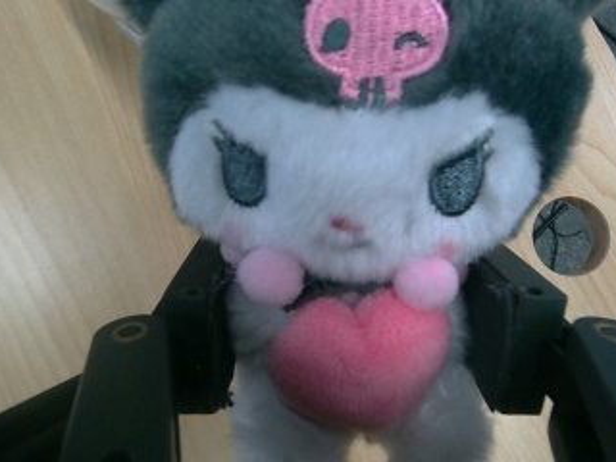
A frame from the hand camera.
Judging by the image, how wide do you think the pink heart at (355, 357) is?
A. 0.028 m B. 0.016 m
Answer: A
